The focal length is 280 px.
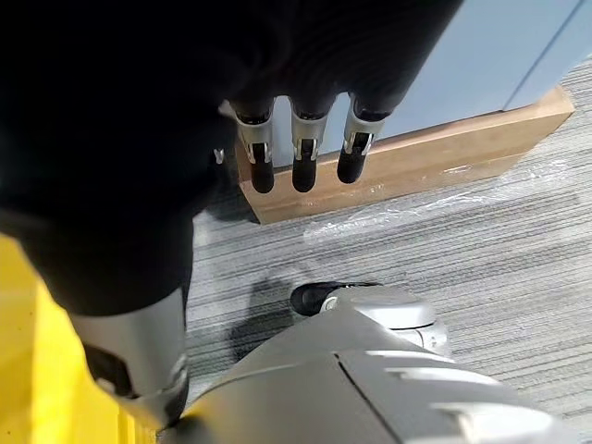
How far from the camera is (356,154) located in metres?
0.157

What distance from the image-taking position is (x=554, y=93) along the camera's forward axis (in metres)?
0.395

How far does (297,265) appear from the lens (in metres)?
0.547

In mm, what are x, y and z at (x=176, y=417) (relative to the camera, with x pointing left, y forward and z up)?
(36, 92, -62)

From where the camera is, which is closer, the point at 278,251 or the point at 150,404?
the point at 150,404

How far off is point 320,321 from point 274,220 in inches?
17.10

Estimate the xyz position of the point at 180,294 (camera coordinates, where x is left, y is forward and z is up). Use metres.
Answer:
(0.028, 0.074, -0.017)

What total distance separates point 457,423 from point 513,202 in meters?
0.620

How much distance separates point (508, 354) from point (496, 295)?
10.3 cm

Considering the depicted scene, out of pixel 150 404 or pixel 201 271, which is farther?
pixel 201 271

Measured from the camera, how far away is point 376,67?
7.3 centimetres

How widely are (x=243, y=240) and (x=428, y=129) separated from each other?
0.380 meters

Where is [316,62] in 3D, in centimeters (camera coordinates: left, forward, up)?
(-0.7, 6.8, 4.1)

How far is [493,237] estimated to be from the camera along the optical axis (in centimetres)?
52.7

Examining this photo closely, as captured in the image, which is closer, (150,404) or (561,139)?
(150,404)

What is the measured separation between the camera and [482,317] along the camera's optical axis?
49.9cm

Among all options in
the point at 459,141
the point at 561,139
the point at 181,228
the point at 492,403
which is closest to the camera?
the point at 181,228

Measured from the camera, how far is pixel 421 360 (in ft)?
0.358

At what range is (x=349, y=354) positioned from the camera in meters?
0.101

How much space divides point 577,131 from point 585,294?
33.7 centimetres

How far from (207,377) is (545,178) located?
75.8cm

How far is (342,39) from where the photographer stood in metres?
0.061

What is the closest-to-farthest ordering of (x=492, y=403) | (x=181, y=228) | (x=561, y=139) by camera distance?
(x=181, y=228)
(x=492, y=403)
(x=561, y=139)
